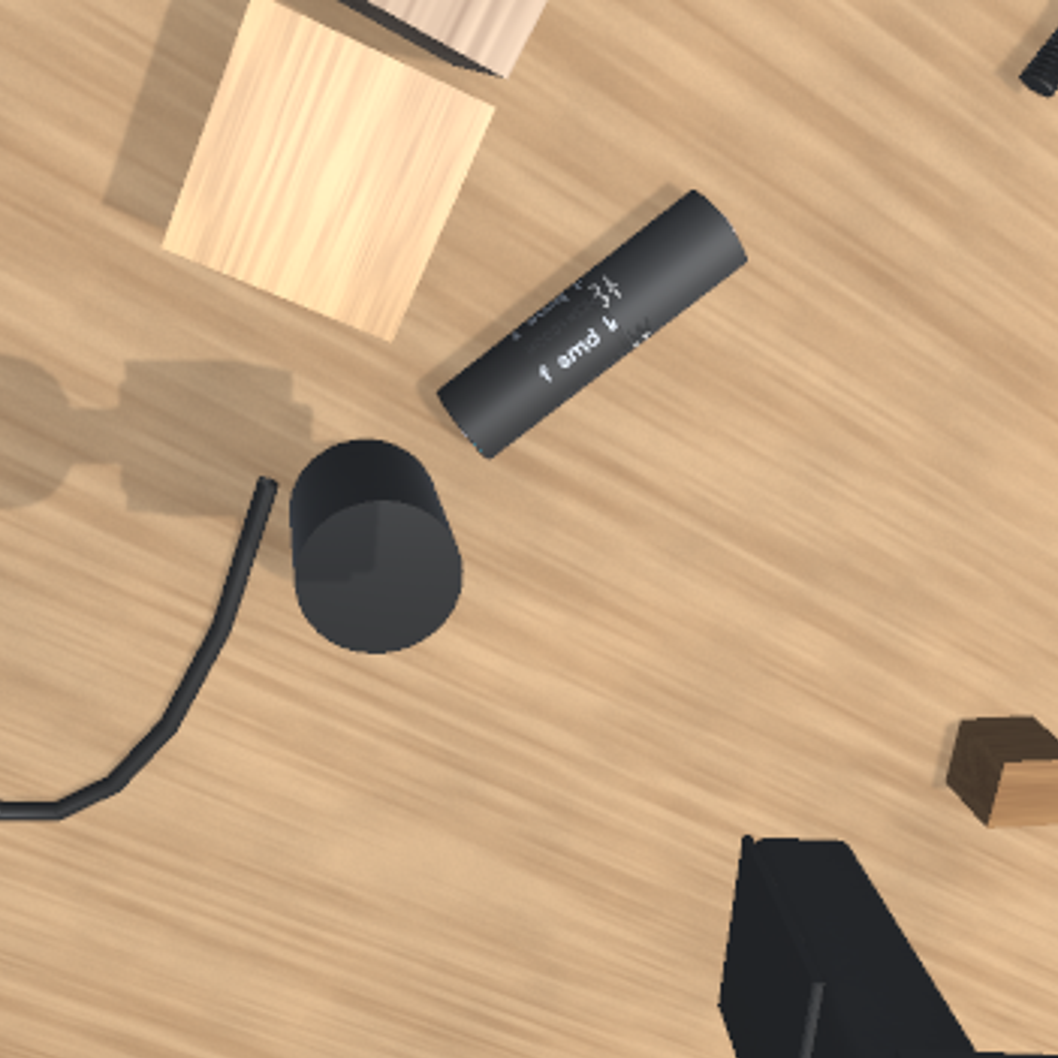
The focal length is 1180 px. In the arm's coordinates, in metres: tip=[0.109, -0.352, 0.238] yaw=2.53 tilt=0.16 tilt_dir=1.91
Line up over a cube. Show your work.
Cube: at (1011, 773)
Spot straight below the gripper: (269, 443)
Error right in the picture ≈ 0.179 m
Error up in the picture ≈ -0.077 m
Picture right, in the arm's axes = (cos(yaw), sin(yaw)) = (cos(2.53), sin(2.53)) = (-0.819, 0.574)
Picture up, in the arm's axes = (-sin(yaw), cos(yaw)) = (-0.574, -0.819)
Move = error right * picture right + error up * picture up = 0.179 * (-0.819, 0.574) + (-0.077) * (-0.574, -0.819) = (-0.102, 0.166) m
New position = tip + move = (0.109, -0.352) + (-0.102, 0.166) = (0.007, -0.186) m
Length of the move = sqrt((-0.102)^2 + 0.166^2) = 0.195 m
Already lined up (within 0.02 m)? 0.195 >= 0.02, so no
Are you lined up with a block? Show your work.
Block: at (324, 170)
Spot straight below the gripper: (269, 443)
Error right in the picture ≈ 0.009 m
Error up in the picture ≈ 0.062 m
Picture right, in the arm's axes = (cos(yaw), sin(yaw)) = (cos(2.53), sin(2.53)) = (-0.819, 0.574)
Picture up, in the arm's axes = (-sin(yaw), cos(yaw)) = (-0.574, -0.819)
Move = error right * picture right + error up * picture up = 0.009 * (-0.819, 0.574) + 0.062 * (-0.574, -0.819) = (-0.043, -0.046) m
New position = tip + move = (0.109, -0.352) + (-0.043, -0.046) = (0.066, -0.398) m
Length of the move = sqrt((-0.043)^2 + (-0.046)^2) = 0.063 m
Lined up (within 0.02 m)? 0.063 >= 0.02, so no
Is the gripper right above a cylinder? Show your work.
Cylinder: at (372, 547)
Spot straight below the gripper: (269, 443)
Error right in the picture ≈ 0.019 m
Error up in the picture ≈ -0.008 m
Picture right, in the arm's axes = (cos(yaw), sin(yaw)) = (cos(2.53), sin(2.53)) = (-0.819, 0.574)
Picture up, in the arm's axes = (-sin(yaw), cos(yaw)) = (-0.574, -0.819)
Move = error right * picture right + error up * picture up = 0.019 * (-0.819, 0.574) + (-0.008) * (-0.574, -0.819) = (-0.011, 0.017) m
New position = tip + move = (0.109, -0.352) + (-0.011, 0.017) = (0.098, -0.335) m
Length of the move = sqrt((-0.011)^2 + 0.017^2) = 0.02025 m
Lined up (within 0.02 m)? 0.02025 >= 0.02, so no
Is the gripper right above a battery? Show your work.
Battery: at (592, 324)
Spot straight below the gripper: (269, 443)
Error right in the picture ≈ 0.064 m
Error up in the picture ≈ 0.031 m
Picture right, in the arm's axes = (cos(yaw), sin(yaw)) = (cos(2.53), sin(2.53)) = (-0.819, 0.574)
Picture up, in the arm's axes = (-sin(yaw), cos(yaw)) = (-0.574, -0.819)
Move = error right * picture right + error up * picture up = 0.064 * (-0.819, 0.574) + 0.031 * (-0.574, -0.819) = (-0.070, 0.011) m
New position = tip + move = (0.109, -0.352) + (-0.070, 0.011) = (0.039, -0.341) m
Length of the move = sqrt((-0.070)^2 + 0.011^2) = 0.071 m
Lined up (within 0.02 m)? 0.071 >= 0.02, so no
